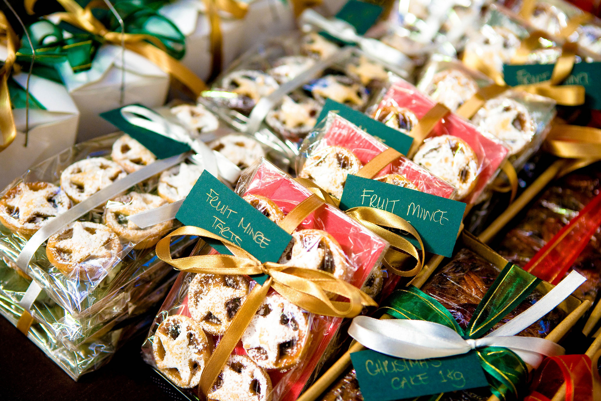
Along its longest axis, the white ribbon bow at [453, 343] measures 7.9 in.
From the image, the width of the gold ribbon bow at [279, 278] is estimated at 7.4 in.
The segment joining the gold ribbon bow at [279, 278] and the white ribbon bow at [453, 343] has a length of 6.2 in.
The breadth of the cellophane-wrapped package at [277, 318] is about 5.7 in.
